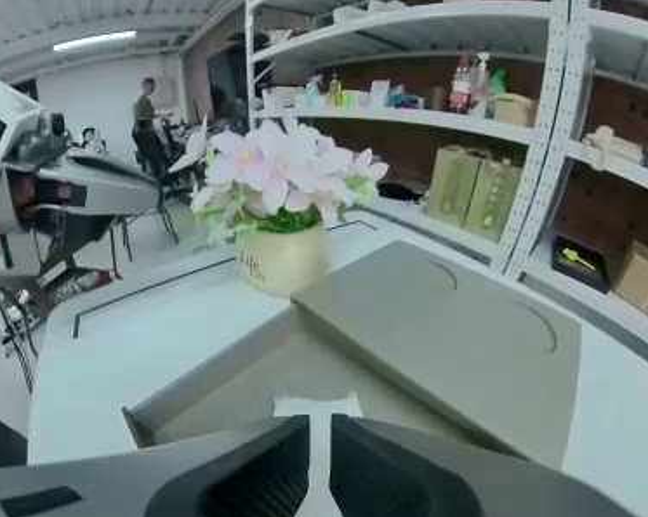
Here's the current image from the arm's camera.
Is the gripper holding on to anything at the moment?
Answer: No, nothing is clearly held between its dark fingertips.
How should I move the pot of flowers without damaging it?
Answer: Grip the pale pot around its sides and keep it upright, so the petals and leaves aren't crushed.
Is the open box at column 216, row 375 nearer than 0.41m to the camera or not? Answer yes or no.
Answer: yes
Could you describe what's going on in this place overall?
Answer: This looks like a workshop or lab, with a white table in front holding a pot of pale pink and white flowers and a shallow grey-beige box partly covered by a flat panel. Metal shelves behind it hold bottles, boxes and other items. Part of a robotic-looking machine is on the left, and a person is in the background.
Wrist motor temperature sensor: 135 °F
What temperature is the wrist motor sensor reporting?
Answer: The wrist motor sensor is reporting 135 °F.
